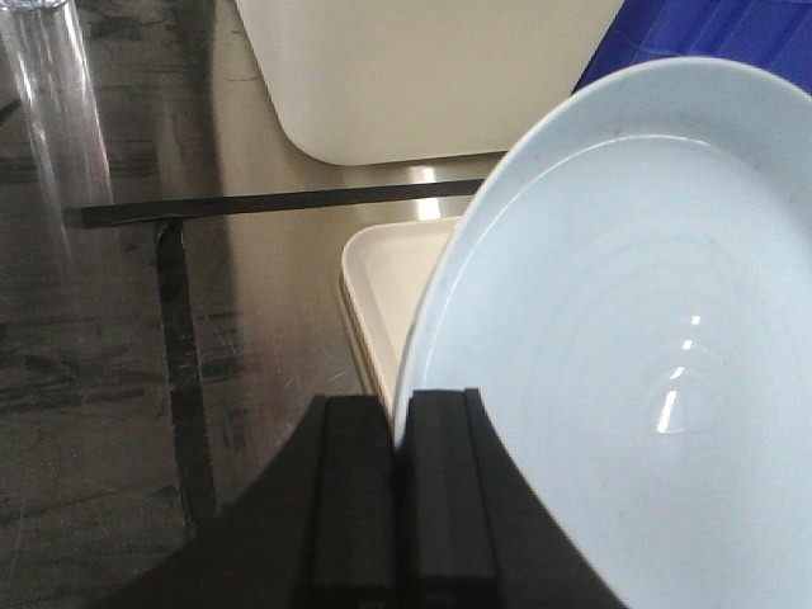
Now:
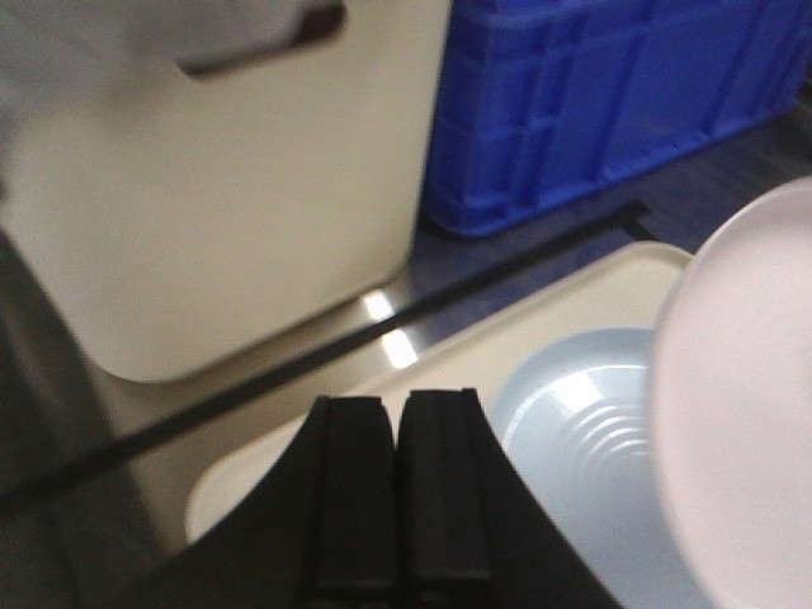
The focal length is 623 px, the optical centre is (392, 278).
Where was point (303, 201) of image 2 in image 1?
[499, 48]
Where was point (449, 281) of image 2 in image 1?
hidden
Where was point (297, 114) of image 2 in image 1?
out of view
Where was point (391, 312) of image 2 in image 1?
hidden
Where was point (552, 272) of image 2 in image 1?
hidden
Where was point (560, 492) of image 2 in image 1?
[627, 335]
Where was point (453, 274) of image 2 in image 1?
hidden
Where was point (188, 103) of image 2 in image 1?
out of view
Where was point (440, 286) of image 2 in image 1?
hidden
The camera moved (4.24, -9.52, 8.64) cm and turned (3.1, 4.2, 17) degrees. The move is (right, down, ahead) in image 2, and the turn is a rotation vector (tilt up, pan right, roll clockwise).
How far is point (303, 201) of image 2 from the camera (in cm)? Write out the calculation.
Match in image 1: (499, 48)
Lens distortion: small
With the camera's turn undone = (499, 48) rotated by (-3.1, -4.2, -17) degrees = (387, 72)
Parallax in y = 72 - 201 = -129 px
Pixels from centre = 72 - 278 = -206 px
Depth = (focal length × move down - pixels from centre × move ahead) / parallax = (623 × (-9.52) - (-206) × 8.64) / (-129) = (-5930.96 - (-1779.84)) / (-129) = -4151.12 / (-129) = 32.2 cm
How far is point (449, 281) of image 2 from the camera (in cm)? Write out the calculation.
Match in image 1: hidden, so can't triangulate
Depth ≈ 43.3 cm
